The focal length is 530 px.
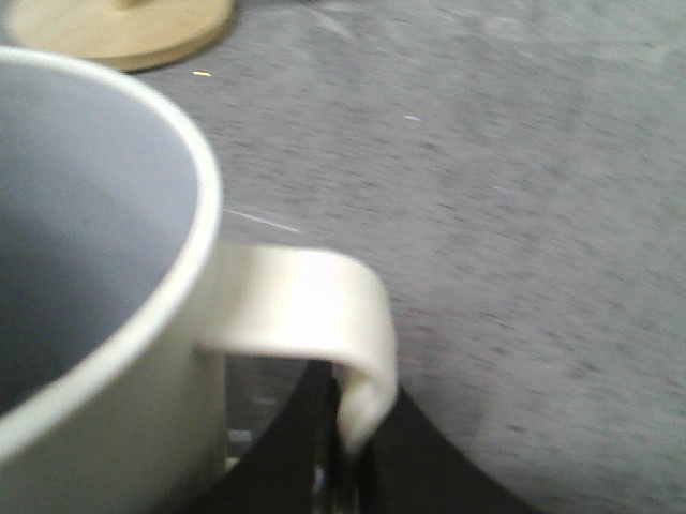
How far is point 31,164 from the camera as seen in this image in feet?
0.322

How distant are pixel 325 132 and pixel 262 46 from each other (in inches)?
3.73

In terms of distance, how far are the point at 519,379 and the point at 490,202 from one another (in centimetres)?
7.9

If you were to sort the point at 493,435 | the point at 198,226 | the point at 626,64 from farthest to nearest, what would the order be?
the point at 626,64 → the point at 493,435 → the point at 198,226

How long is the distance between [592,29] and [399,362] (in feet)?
0.851

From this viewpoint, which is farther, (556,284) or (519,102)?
(519,102)

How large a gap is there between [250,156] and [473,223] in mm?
101

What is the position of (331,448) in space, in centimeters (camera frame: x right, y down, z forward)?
(-0.1, 3.2, 8.4)

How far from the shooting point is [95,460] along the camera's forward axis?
59mm

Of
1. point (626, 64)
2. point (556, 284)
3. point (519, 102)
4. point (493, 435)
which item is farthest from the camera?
point (626, 64)

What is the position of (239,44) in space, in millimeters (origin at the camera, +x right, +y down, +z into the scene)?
(-58, -117, 309)

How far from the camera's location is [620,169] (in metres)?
0.224

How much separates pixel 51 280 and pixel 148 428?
0.067 meters

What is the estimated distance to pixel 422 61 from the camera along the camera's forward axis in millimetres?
292

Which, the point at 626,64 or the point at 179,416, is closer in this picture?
the point at 179,416

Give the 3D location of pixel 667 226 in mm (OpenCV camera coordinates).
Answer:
(123, -7, 201)

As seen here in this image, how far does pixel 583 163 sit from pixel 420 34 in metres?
0.137

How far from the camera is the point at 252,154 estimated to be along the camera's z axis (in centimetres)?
23.7

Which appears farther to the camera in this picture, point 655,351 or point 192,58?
point 192,58

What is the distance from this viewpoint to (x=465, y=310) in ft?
0.576

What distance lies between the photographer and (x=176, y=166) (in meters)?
0.084

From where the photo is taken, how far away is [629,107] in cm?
25.6

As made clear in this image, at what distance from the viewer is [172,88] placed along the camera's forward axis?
0.276 m
